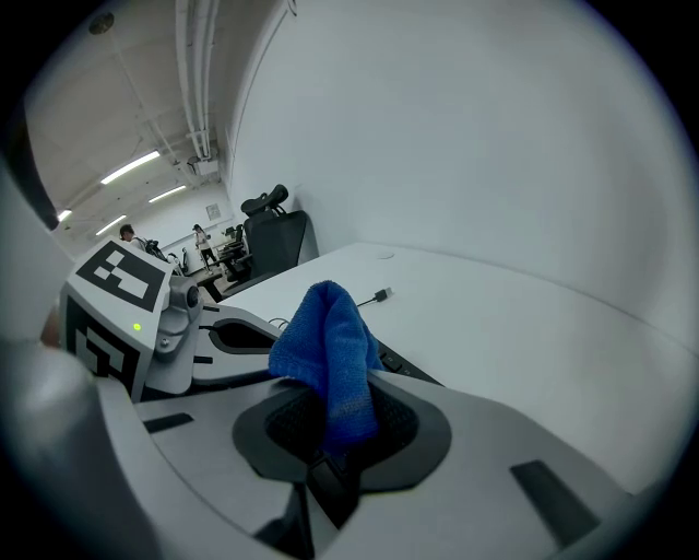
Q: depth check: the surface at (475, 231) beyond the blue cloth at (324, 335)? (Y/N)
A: Y
